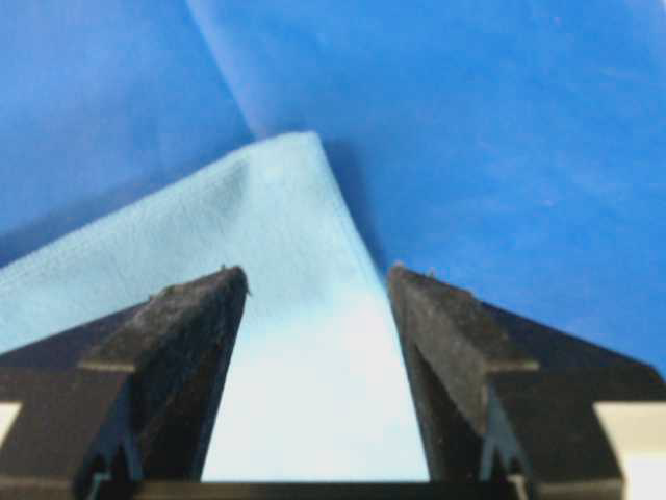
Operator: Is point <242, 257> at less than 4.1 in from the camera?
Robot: nope
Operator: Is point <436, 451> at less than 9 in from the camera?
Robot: yep
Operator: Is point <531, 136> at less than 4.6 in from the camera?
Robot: nope
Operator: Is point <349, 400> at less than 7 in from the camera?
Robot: nope
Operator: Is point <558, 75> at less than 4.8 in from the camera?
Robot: nope
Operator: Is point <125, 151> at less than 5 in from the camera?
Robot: nope
